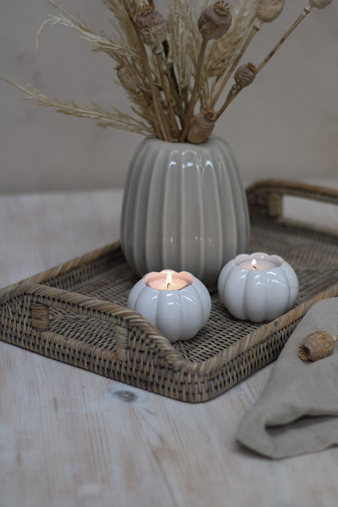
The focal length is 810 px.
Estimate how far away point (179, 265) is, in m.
0.891
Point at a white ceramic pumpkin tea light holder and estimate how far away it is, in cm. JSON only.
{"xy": [172, 302], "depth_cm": 77.9}
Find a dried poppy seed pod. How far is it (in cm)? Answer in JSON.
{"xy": [151, 27], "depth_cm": 79.1}
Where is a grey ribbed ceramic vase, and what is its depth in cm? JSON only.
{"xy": [184, 208], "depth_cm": 87.5}
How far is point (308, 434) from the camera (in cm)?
68.0
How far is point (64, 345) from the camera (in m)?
0.778
